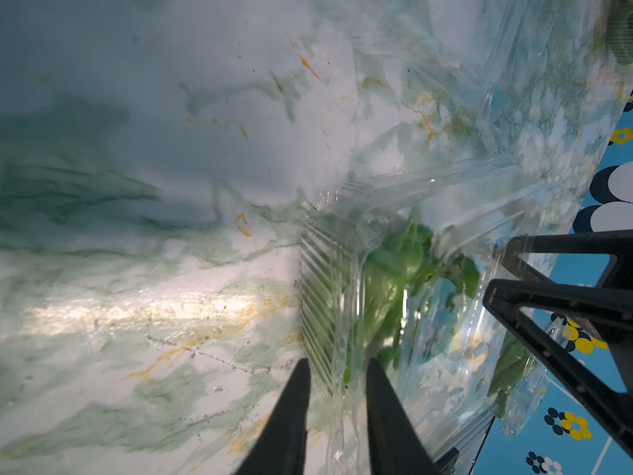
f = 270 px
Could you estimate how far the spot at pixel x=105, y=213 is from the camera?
9.8 cm.
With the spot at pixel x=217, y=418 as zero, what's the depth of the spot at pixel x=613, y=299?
-5.7 cm.
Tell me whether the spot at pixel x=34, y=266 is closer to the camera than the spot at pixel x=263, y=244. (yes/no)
Yes.
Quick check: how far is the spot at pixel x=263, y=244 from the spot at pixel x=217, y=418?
9.8 cm.
